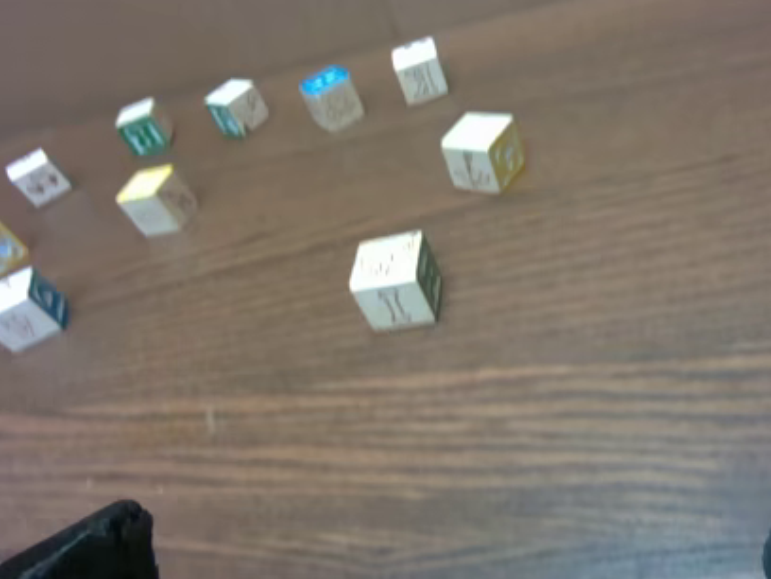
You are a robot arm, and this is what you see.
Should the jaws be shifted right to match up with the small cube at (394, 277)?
No.
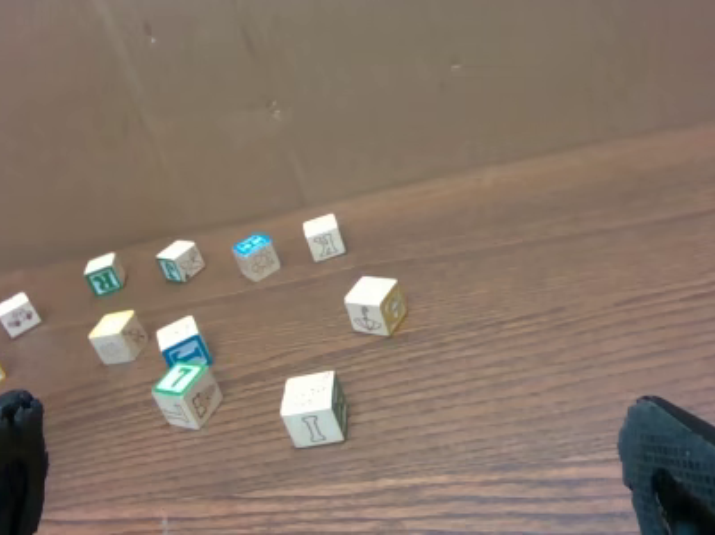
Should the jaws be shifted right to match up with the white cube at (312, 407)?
No.
